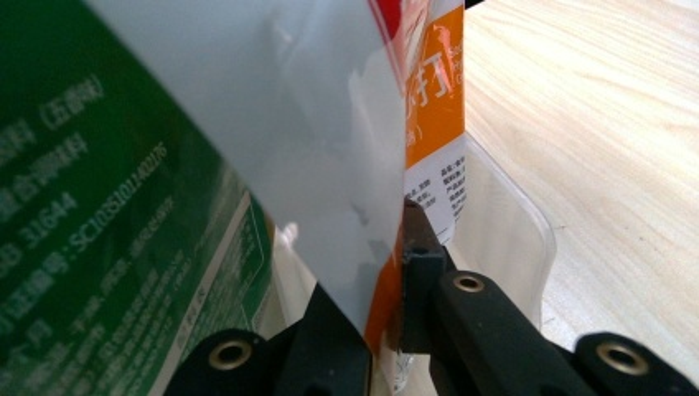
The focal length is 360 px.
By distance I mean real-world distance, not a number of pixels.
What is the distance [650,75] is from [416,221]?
0.248m

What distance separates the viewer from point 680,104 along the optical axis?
215mm

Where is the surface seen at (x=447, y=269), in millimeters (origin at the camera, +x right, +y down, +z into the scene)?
(23, 17, 83)

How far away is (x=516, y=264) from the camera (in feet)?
0.616

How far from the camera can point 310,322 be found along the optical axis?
64 millimetres

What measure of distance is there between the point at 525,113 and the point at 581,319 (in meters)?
0.143

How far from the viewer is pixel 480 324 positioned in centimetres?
6.0

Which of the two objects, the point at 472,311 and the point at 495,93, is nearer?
the point at 472,311

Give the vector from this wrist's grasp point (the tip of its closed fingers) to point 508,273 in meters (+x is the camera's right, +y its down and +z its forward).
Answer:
(0.074, 0.033, 0.074)

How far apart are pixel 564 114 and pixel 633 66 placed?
6.3 cm

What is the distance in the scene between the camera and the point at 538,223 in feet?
0.648

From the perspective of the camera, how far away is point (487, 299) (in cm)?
6.7

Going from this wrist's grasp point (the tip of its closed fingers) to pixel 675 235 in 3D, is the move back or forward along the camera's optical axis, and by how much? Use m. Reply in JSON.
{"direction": "forward", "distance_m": 0.061}

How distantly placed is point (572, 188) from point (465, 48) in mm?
165

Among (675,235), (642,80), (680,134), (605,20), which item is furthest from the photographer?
(605,20)

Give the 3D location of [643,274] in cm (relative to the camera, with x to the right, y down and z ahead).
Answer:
(13.9, 3.6, 16.8)

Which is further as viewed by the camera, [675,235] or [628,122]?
[628,122]

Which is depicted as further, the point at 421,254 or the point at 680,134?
the point at 680,134

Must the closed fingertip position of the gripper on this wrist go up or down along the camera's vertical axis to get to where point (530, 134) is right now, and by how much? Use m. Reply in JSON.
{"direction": "up", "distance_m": 0.048}

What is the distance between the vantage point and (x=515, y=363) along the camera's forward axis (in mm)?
51

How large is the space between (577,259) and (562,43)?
0.187 metres

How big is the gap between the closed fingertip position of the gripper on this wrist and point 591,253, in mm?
134

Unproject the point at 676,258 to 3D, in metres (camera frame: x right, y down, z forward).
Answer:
(0.154, 0.028, 0.168)

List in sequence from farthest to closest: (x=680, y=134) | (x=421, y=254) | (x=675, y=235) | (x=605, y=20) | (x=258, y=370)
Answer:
(x=605, y=20), (x=680, y=134), (x=675, y=235), (x=421, y=254), (x=258, y=370)

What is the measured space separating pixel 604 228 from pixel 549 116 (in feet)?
0.292

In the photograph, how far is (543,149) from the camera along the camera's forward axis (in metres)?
0.225

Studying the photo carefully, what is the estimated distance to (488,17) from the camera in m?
0.326
